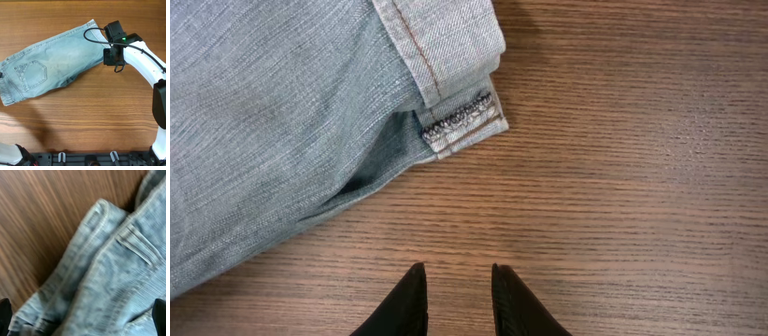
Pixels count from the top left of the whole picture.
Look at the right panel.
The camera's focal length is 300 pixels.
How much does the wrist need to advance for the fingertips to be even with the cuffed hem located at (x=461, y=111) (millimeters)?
51
